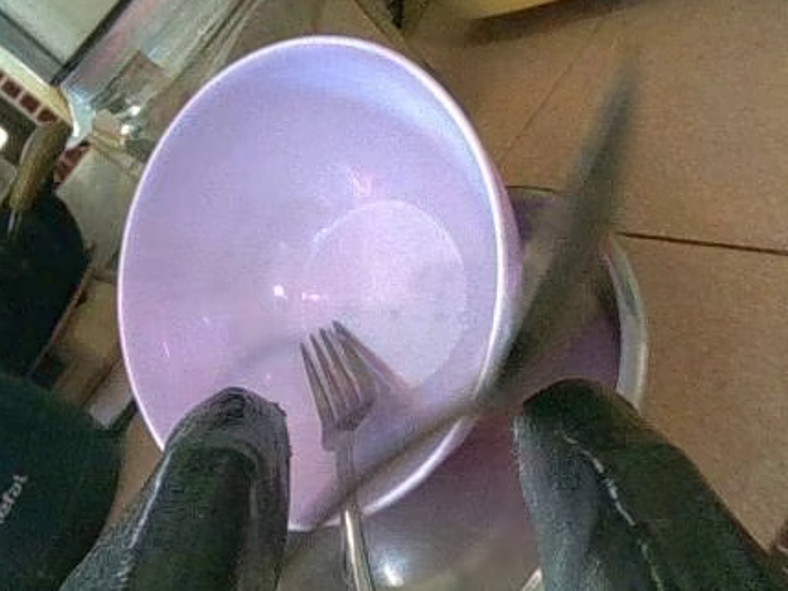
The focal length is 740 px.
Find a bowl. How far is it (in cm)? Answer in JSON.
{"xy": [319, 188], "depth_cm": 24.4}
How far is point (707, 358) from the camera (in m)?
0.186
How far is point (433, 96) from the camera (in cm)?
17.6
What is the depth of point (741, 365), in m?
0.178
